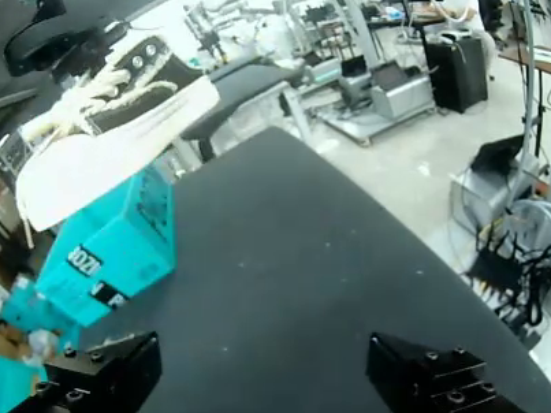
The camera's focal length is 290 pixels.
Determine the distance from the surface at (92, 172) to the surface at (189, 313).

33 cm.

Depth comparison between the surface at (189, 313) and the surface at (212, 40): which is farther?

The surface at (212, 40).

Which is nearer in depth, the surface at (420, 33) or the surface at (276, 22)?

The surface at (420, 33).

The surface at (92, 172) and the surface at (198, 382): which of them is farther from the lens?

The surface at (198, 382).

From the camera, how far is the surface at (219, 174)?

77 cm.

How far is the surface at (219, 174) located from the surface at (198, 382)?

55 cm.

